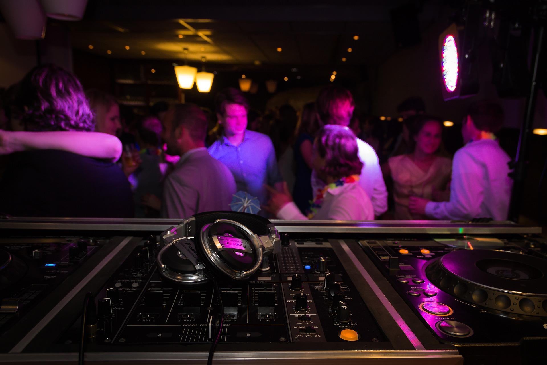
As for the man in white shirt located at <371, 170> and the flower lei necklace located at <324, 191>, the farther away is the man in white shirt.
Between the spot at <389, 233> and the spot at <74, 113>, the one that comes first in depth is the spot at <389, 233>.
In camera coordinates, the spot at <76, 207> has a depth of 176cm.
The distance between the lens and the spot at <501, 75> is 187cm.
